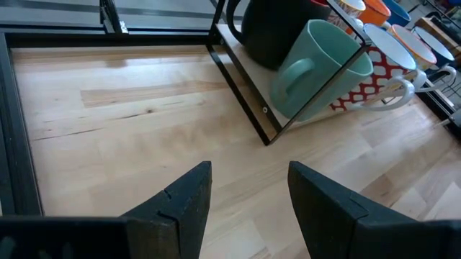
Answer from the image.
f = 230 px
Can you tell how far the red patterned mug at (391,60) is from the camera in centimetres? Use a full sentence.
Seen from the camera, the red patterned mug at (391,60) lies at a depth of 26.8 cm.
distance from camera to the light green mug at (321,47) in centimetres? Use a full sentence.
The light green mug at (321,47) appears at a camera distance of 28.0 cm.
